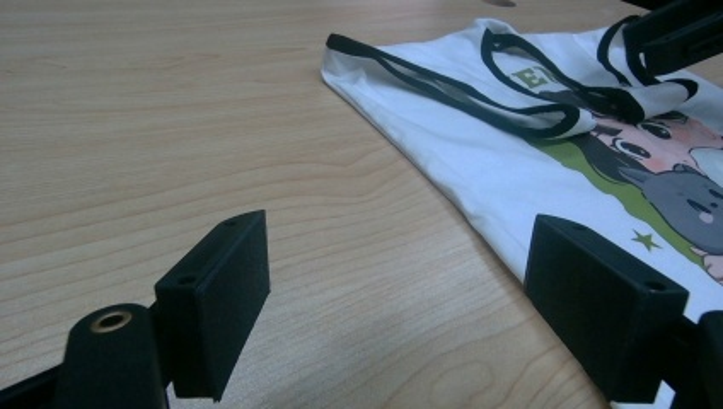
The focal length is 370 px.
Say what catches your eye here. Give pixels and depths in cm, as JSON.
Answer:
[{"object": "shirt", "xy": [546, 145], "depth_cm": 23.1}]

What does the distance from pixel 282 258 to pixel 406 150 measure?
0.10 m

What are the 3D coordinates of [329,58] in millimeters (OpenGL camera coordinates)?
(-21, 104, -263)

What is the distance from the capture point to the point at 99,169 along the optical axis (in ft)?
0.58

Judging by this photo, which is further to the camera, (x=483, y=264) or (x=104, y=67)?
(x=104, y=67)

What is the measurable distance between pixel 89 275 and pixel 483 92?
0.25 metres

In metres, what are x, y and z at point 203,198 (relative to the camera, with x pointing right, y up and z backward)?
(-0.073, 0.003, -0.171)

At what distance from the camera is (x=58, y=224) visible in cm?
15.2

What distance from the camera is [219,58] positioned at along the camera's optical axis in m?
0.28

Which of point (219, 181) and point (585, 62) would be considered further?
point (585, 62)

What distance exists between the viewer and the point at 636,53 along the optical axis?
267 mm

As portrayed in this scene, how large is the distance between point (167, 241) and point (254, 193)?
0.143ft

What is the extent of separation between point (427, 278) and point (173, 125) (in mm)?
167

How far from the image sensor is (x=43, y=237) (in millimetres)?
147

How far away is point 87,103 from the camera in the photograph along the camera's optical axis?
0.22m

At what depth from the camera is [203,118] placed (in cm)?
22.0

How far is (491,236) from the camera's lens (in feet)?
0.55

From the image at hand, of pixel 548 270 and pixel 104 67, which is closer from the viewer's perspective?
pixel 548 270
